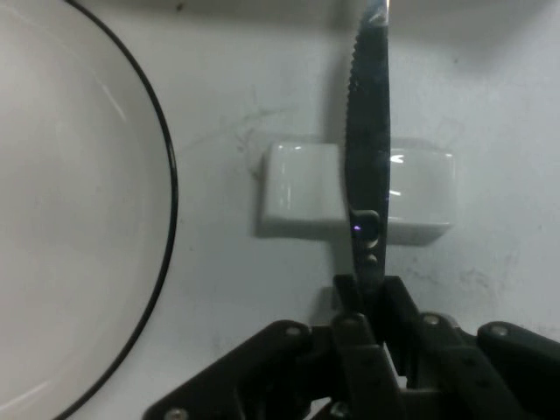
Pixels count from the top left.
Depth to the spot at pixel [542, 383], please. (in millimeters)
121

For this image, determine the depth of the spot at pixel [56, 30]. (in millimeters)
206

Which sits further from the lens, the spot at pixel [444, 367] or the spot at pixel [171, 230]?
spot at pixel [171, 230]

